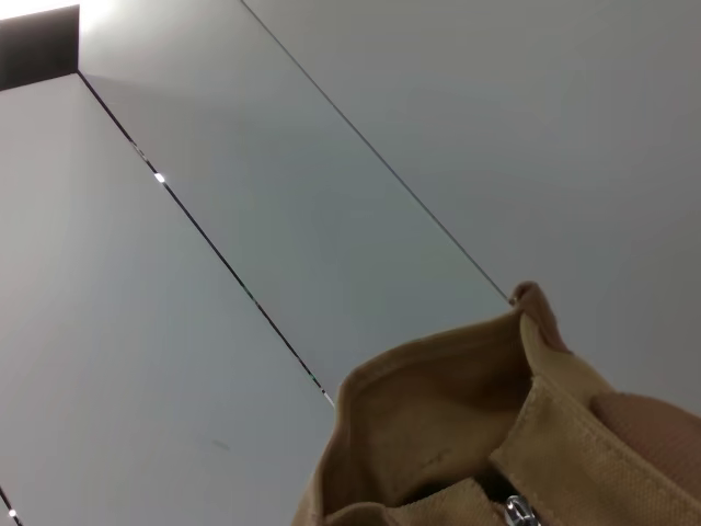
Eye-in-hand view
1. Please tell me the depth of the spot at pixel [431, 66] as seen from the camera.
approx. 62.3 cm
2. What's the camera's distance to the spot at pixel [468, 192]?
approx. 64.4 cm
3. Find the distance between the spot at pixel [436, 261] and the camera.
approx. 70.3 cm
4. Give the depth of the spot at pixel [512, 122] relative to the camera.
approx. 58.6 cm
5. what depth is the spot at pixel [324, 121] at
approx. 74.6 cm
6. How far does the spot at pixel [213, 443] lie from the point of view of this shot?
approx. 84.0 cm
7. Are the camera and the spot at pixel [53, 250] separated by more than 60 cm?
yes
